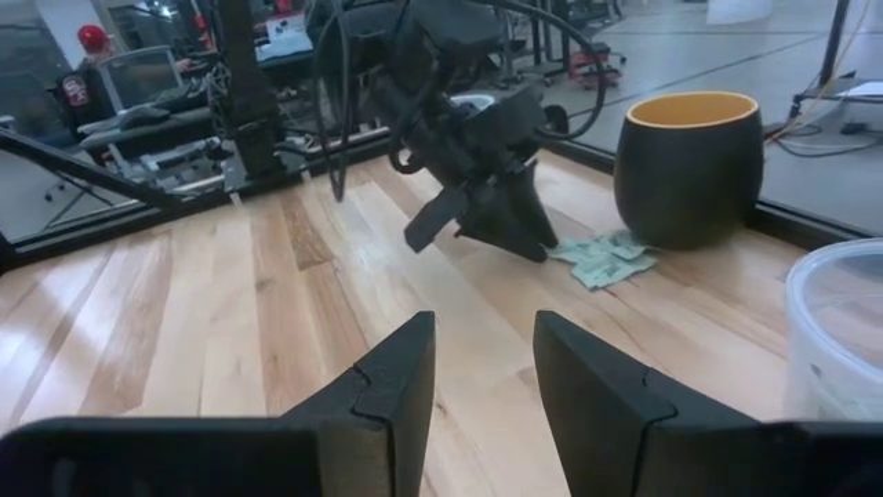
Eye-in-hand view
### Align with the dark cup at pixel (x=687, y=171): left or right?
Right

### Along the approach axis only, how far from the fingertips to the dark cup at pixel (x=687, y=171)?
0.216 meters

